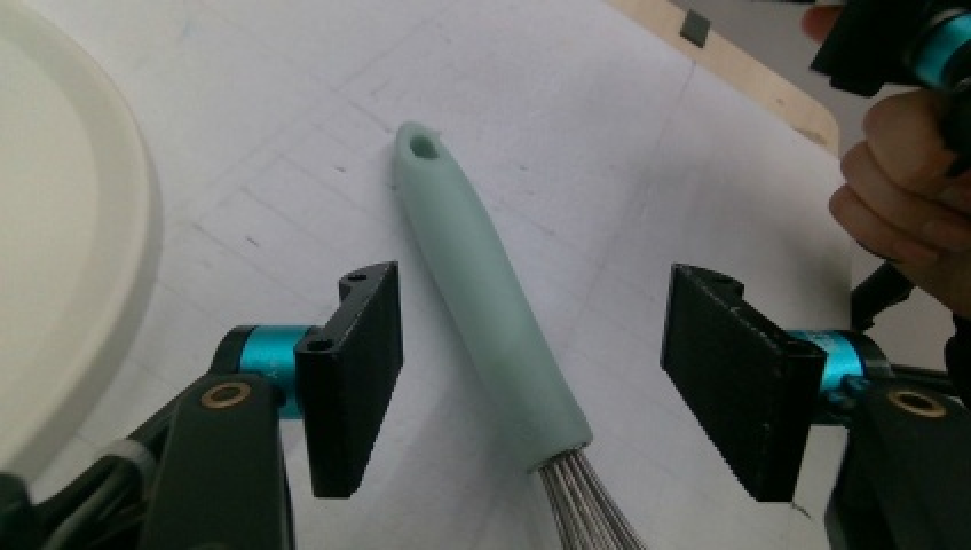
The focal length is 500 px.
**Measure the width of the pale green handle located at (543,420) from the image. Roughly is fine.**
Around 22 mm, I'd say.

